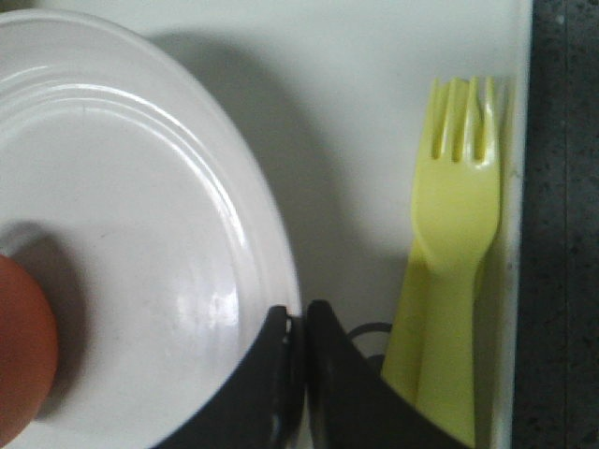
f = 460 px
**What distance separates the yellow fork located at (456, 243) from the camera in cm? Format: JSON**
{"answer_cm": 13.6}

**Report the point-to-point distance between the yellow fork located at (456, 243) and the spot at pixel (237, 153). I need it in cm. Format: JSON**
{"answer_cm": 7.4}

**From the camera, how far is the spot at pixel (237, 153) in cm? Format: JSON**
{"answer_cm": 15.1}

**Compare the depth of the spot at pixel (325, 134) and the spot at pixel (461, 374); which is closer to the camera? Format: JSON**
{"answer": "spot at pixel (461, 374)"}

